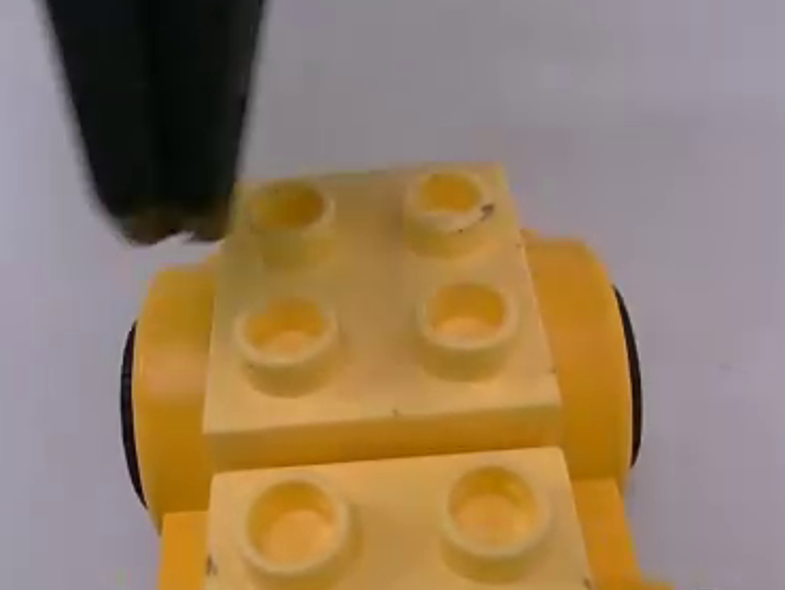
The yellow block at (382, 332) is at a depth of 78mm.
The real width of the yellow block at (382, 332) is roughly 31mm.
